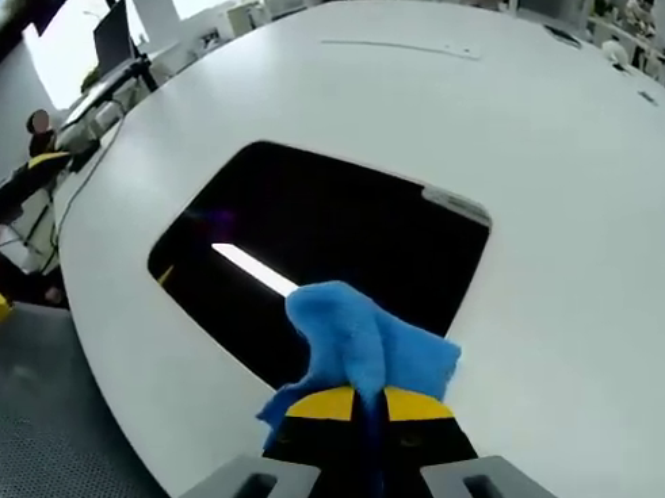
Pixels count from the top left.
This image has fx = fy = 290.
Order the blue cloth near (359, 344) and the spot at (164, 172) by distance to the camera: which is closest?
the blue cloth near (359, 344)
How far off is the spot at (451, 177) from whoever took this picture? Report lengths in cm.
19.5 centimeters
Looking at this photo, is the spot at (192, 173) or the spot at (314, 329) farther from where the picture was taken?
the spot at (192, 173)
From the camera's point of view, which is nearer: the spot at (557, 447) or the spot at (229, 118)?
the spot at (557, 447)
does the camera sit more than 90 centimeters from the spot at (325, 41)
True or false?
false
